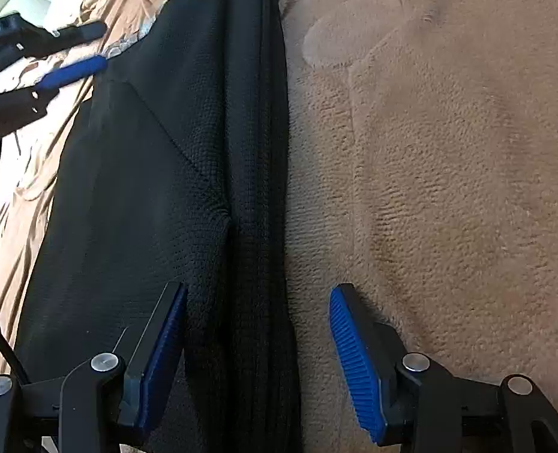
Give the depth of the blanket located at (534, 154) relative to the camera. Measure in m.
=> 0.104 m
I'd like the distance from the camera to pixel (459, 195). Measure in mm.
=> 116 mm
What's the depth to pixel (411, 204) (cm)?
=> 12.7 cm
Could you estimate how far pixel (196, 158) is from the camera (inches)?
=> 6.7 in
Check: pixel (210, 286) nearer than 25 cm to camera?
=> yep
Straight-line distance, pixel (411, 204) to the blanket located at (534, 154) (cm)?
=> 4.7 cm
